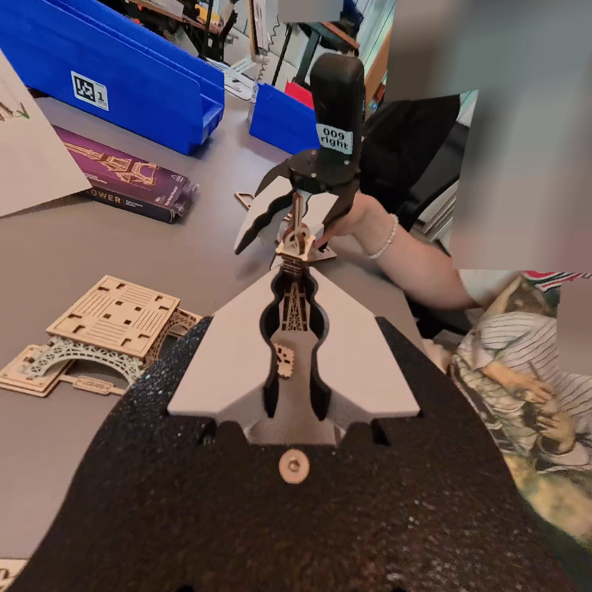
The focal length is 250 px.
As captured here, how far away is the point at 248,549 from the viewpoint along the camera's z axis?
40 mm

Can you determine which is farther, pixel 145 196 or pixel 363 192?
pixel 363 192

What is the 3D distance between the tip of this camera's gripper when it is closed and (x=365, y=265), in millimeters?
287

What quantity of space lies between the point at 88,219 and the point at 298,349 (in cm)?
22.7

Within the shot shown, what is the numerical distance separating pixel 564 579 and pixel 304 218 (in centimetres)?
39.2

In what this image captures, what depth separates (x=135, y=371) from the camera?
141 mm

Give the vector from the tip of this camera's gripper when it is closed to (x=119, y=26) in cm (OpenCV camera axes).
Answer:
(-30.5, -45.2, 27.7)

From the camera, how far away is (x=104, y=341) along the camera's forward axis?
13.1 cm

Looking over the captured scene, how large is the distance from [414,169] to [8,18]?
3.591 feet

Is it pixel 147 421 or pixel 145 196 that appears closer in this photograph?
pixel 147 421

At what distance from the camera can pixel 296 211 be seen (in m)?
0.099

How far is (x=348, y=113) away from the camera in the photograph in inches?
8.79

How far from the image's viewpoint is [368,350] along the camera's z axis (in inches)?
3.22

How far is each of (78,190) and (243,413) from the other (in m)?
0.280

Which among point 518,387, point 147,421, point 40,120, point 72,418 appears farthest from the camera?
point 518,387

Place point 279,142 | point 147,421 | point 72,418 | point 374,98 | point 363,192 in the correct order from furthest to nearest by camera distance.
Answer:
point 374,98 → point 363,192 → point 279,142 → point 72,418 → point 147,421

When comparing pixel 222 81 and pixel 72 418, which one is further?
pixel 222 81

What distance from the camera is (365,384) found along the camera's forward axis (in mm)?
71

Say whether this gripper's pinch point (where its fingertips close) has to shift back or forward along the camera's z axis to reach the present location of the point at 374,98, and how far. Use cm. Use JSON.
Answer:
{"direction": "forward", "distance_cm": 317.3}

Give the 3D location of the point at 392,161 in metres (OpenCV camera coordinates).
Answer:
(0.389, -0.540, 0.996)

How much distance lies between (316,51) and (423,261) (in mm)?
3343

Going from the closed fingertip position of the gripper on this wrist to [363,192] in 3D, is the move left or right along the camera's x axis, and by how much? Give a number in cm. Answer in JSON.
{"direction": "right", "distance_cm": 31.6}

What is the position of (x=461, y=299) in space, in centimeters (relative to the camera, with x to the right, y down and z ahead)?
(27.8, 0.6, 41.7)

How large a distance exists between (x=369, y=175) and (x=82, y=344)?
1154mm

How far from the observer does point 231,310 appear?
0.325ft

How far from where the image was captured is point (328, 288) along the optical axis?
0.115 metres

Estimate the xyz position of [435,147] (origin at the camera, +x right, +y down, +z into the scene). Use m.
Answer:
(0.525, -0.558, 0.932)
